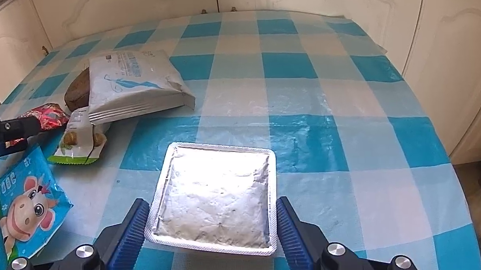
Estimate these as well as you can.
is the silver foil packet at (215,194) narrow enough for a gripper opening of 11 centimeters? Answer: yes
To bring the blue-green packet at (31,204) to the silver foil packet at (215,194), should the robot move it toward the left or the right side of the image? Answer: right
